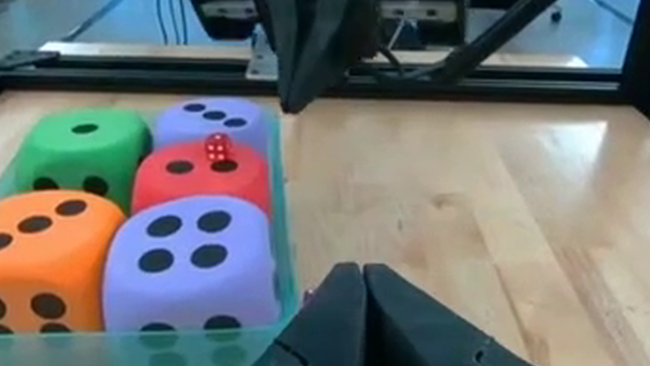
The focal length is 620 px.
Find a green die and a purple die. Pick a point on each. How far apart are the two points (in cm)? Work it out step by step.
Green die: pixel (84, 148), depth: about 40.0 cm
Purple die: pixel (203, 116), depth: about 44.9 cm
Gap across the image: about 7.5 cm
Depth gap = 44.9 - 40.0 = 4.9 cm
Straight-line distance = sqrt(gap across the image^2 + depth gap^2) = sqrt(7.5^2 + 4.9^2) = 9.0 cm
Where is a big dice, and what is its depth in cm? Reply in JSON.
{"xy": [21, 287], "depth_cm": 29.1}
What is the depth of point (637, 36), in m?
0.661
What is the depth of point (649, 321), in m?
0.383
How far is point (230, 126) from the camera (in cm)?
43.7
